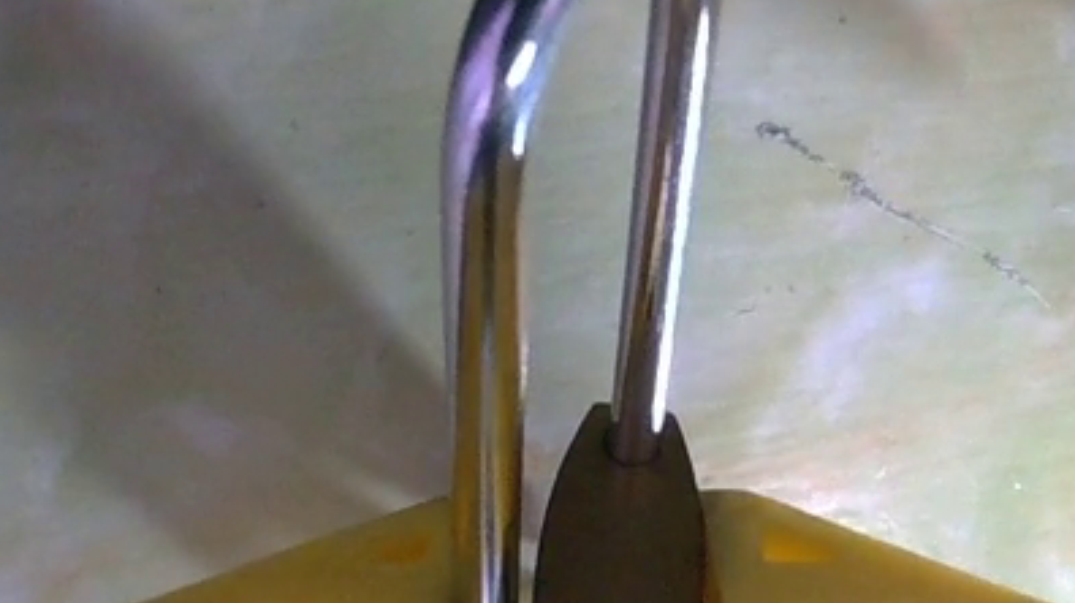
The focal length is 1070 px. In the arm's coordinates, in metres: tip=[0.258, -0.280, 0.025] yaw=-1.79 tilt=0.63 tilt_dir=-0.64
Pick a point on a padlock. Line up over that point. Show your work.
Padlock: pixel (614, 585)
Spot straight below the gripper: (590, 482)
Error right in the image ~ -0.003 m
Error up in the image ~ -0.003 m
Image right, in the arm's axes = (cos(yaw), sin(yaw)) = (cos(-1.79), sin(-1.79)) = (-0.217, -0.976)
Image up, in the arm's axes = (-sin(yaw), cos(yaw)) = (0.976, -0.217)
Move = error right * image right + error up * image up = -0.003 * (-0.217, -0.976) + (-0.003) * (0.976, -0.217) = (-0.002, 0.004) m
Goal = tip + move = (0.258, -0.280) + (-0.002, 0.004) = (0.256, -0.276) m
Length of the move = sqrt((-0.002)**2 + 0.004**2) = 0.004 m
Lined up already (within 0.02 m)? 0.004 < 0.02, so yes
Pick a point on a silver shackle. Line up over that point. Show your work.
Silver shackle: pixel (489, 232)
Spot straight below the gripper: (590, 482)
Error right in the image ~ -0.016 m
Error up in the image ~ 0.023 m
Image right, in the arm's axes = (cos(yaw), sin(yaw)) = (cos(-1.79), sin(-1.79)) = (-0.217, -0.976)
Image up, in the arm's axes = (-sin(yaw), cos(yaw)) = (0.976, -0.217)
Move = error right * image right + error up * image up = -0.016 * (-0.217, -0.976) + 0.023 * (0.976, -0.217) = (0.026, 0.011) m
Goal = tip + move = (0.258, -0.280) + (0.026, 0.011) = (0.284, -0.269) m
Length of the move = sqrt(0.026**2 + 0.011**2) = 0.028 m
Lined up already (within 0.02 m)? 0.028 >= 0.02, so no
